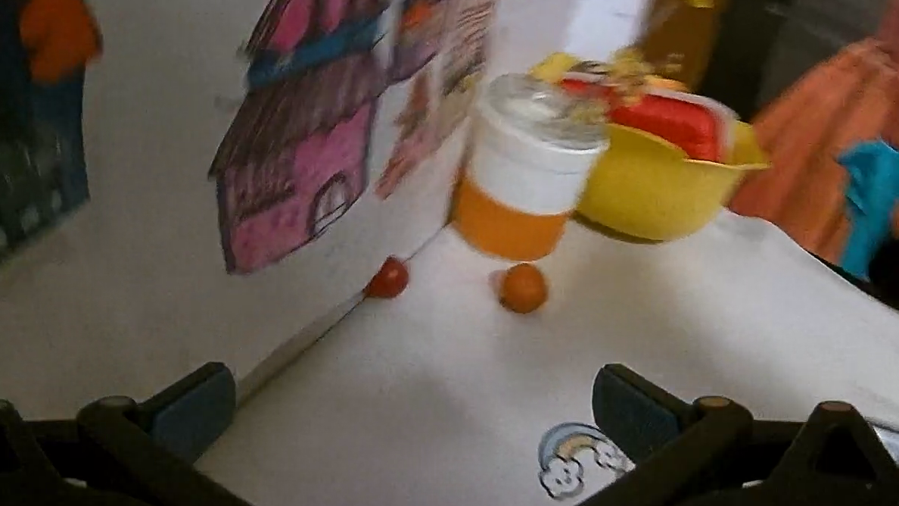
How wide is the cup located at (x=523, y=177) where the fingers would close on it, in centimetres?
8.0 cm
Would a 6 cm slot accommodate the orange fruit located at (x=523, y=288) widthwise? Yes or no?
yes
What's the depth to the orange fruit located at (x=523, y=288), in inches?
12.7 in
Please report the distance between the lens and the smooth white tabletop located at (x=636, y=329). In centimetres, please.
34.2 cm
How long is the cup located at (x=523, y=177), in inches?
4.8 in
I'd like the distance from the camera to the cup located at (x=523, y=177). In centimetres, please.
33.7 cm
